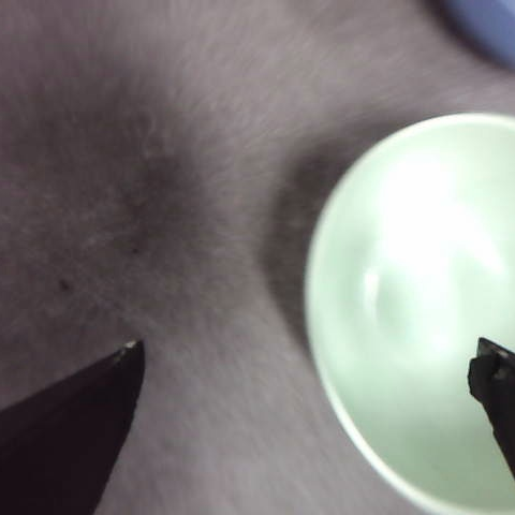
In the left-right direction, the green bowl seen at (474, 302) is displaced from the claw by 7.2 centimeters to the right.
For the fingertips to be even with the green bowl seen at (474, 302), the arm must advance 7.8 centimeters.
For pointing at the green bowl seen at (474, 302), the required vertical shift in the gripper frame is down.
